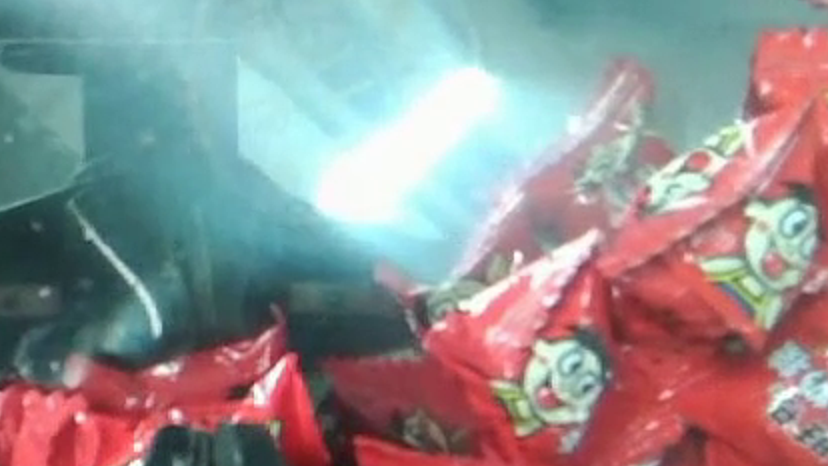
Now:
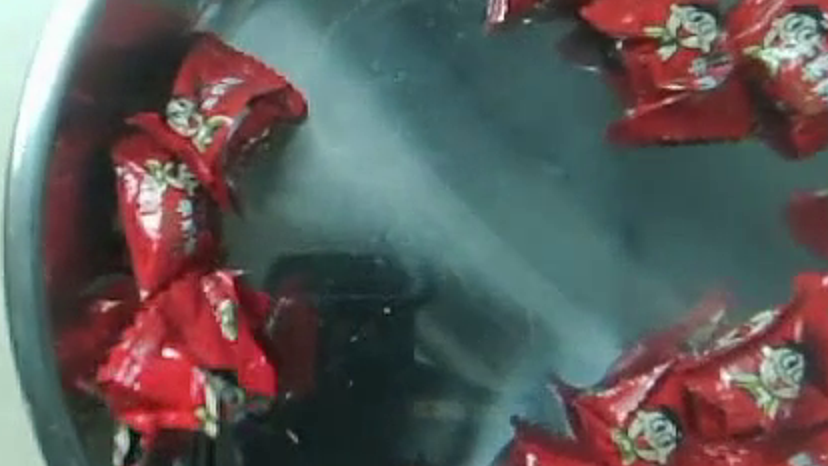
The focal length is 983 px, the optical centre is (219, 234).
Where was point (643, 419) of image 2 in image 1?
[545, 357]
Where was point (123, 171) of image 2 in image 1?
out of view
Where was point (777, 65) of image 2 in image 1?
out of view
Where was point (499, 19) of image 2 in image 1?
out of view
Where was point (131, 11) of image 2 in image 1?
out of view
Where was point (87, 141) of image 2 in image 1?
out of view
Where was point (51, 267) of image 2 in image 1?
out of view
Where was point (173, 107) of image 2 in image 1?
out of view
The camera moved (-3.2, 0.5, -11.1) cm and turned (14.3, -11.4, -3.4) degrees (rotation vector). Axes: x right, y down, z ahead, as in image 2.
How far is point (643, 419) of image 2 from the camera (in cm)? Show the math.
Same point in image 1: (545, 357)
Lens distortion: small
With the camera's turn undone = (545, 357) rotated by (-14.3, 11.4, 3.4) degrees = (798, 676)
Shift in y = 676 − 419 = 257 px
Pixels from centre = 676 − 234 = 442 px
Depth = (focal length × move down − pixels from centre × move ahead) / shift = (983 × 0.5 − 442 × (-11.1)) / 257 = (491.5 − (-4906.2)) / 257 = 5397.7 / 257 = 21.0 cm
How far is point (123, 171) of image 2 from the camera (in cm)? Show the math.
Same point in image 1: out of view, so can't triangulate
Depth ≈ 22.6 cm
